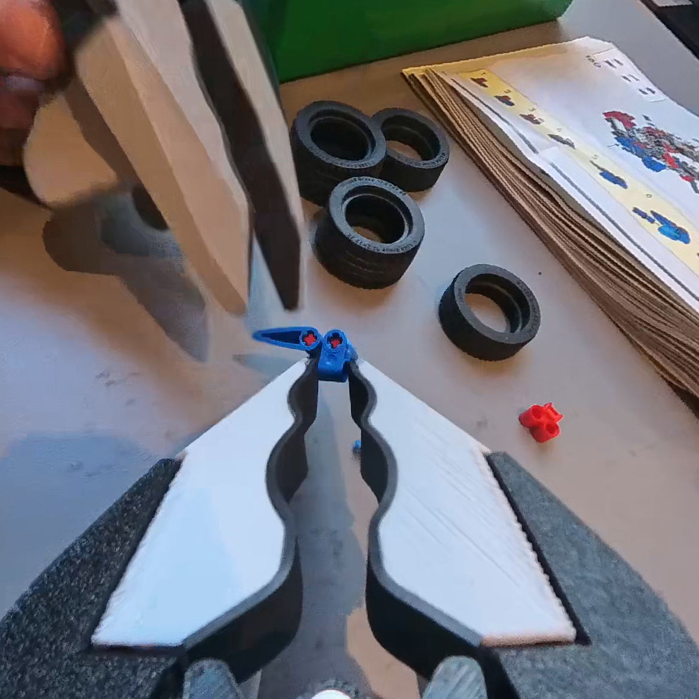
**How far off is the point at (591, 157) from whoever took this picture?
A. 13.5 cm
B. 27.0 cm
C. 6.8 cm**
B.

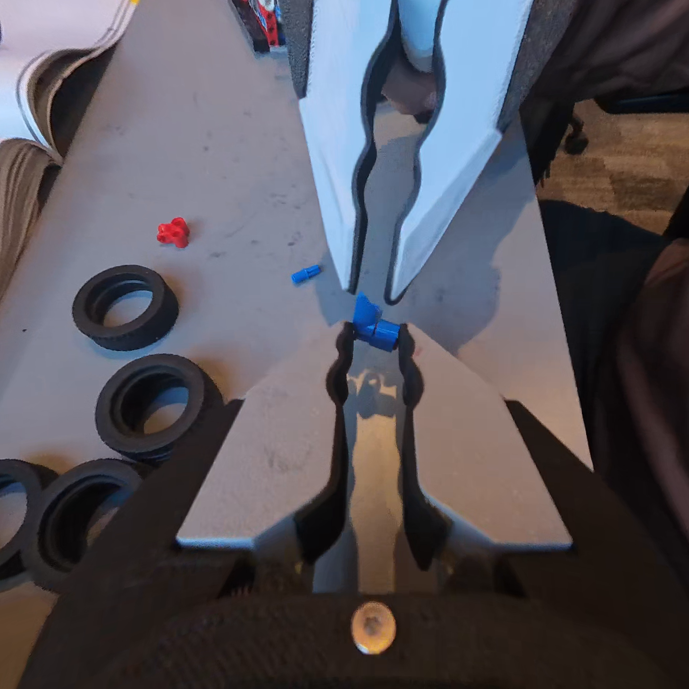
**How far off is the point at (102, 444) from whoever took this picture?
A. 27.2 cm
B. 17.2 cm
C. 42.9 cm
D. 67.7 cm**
B.

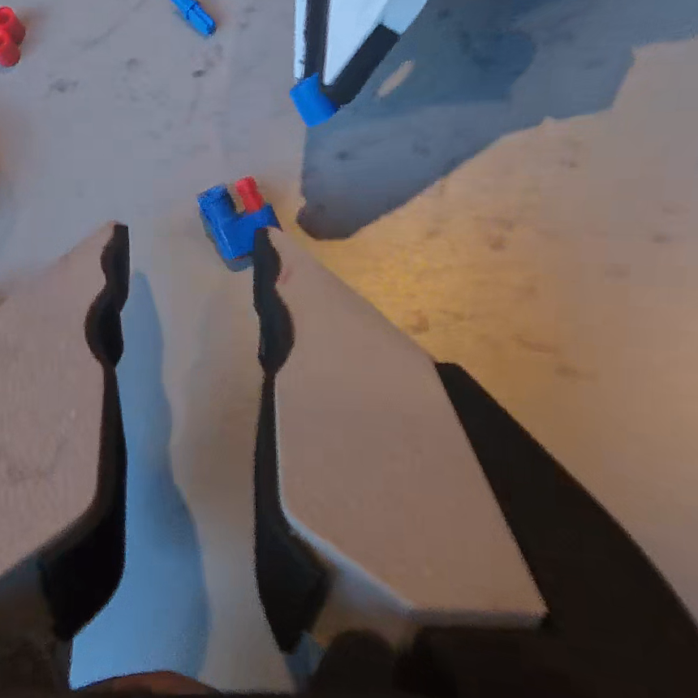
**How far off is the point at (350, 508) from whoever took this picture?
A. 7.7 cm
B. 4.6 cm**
A.

